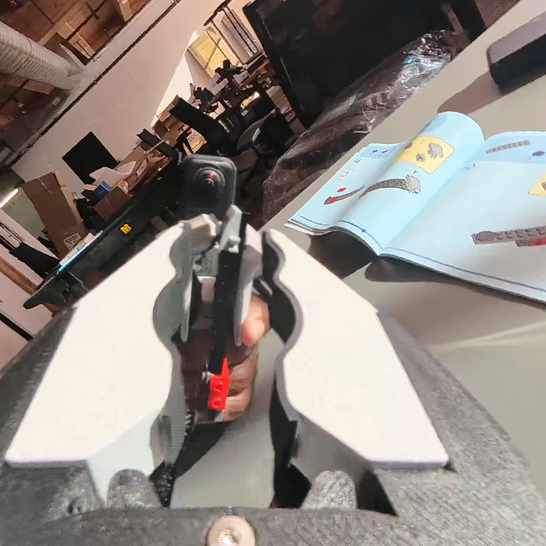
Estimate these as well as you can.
Tell me how far into the scene pixel <513, 220> sits, measured from the camera.
A. 116.8 cm
B. 25.5 cm
C. 42.4 cm
D. 70.4 cm
Answer:
B. 25.5 cm
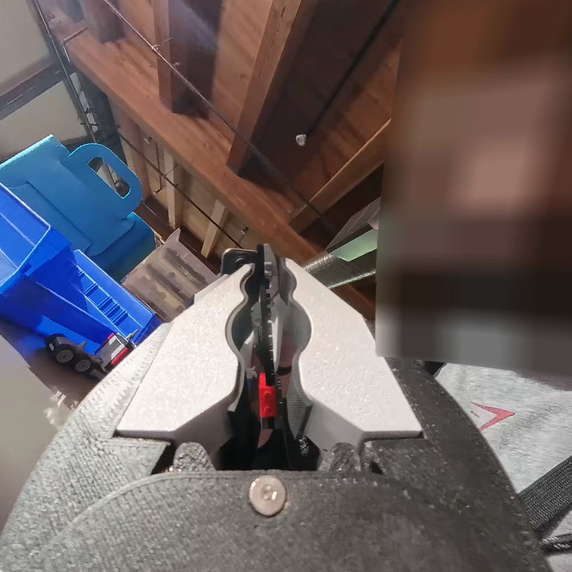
Tell me how far into the scene pixel <0, 110> sits, measured from the camera.
A. 167.1 cm
B. 562.3 cm
C. 250.4 cm
D. 375.2 cm
Answer:
D. 375.2 cm
